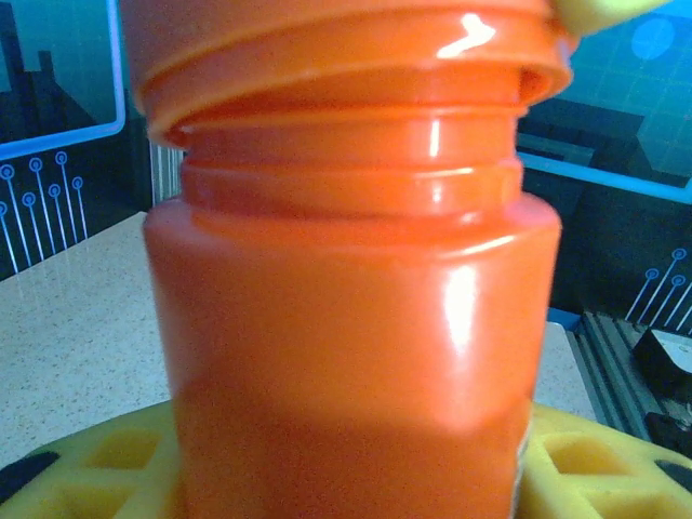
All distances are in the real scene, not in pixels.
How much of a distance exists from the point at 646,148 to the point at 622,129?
4.1cm

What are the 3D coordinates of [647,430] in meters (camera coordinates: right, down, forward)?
(0.330, 0.188, 0.456)

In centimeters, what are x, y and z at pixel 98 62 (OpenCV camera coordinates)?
(-32.7, -26.1, 55.1)

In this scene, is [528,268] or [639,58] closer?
[528,268]

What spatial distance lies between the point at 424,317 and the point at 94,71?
66.0cm

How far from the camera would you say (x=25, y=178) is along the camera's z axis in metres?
0.497

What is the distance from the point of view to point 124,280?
1.771 ft

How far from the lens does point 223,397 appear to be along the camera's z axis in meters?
0.050

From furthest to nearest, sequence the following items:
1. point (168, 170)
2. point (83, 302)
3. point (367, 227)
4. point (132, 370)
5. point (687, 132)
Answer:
point (168, 170) → point (687, 132) → point (83, 302) → point (132, 370) → point (367, 227)

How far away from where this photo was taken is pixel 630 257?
2.003 feet

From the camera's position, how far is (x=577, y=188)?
59.0cm

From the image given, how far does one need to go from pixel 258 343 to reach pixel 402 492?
2.5 centimetres

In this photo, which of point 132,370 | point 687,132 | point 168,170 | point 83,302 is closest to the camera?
point 132,370

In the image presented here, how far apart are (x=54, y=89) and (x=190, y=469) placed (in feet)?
1.974

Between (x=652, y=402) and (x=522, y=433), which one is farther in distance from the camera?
(x=652, y=402)

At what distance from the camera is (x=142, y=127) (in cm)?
66.1

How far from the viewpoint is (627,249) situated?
23.89 inches

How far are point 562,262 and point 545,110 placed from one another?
22.7 cm

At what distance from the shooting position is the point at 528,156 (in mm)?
588

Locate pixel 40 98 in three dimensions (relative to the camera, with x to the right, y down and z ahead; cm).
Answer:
(-35.9, -18.8, 48.9)

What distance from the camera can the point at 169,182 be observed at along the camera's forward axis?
0.724m
